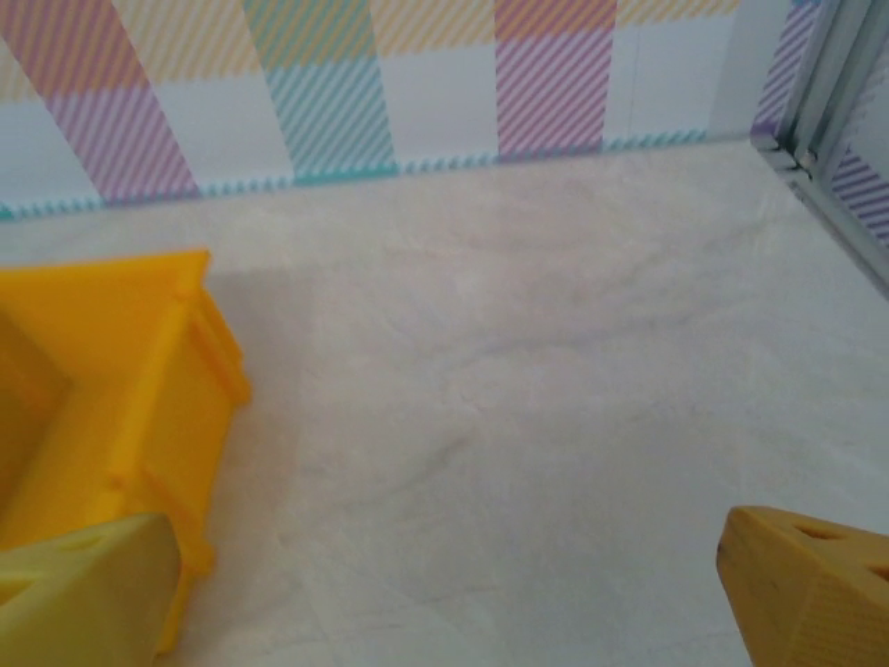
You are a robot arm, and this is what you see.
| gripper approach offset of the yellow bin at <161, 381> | 0.110 m |
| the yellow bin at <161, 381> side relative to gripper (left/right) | left |
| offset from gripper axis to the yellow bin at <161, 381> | 0.107 m left and 0.035 m down |
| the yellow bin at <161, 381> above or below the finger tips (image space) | above |
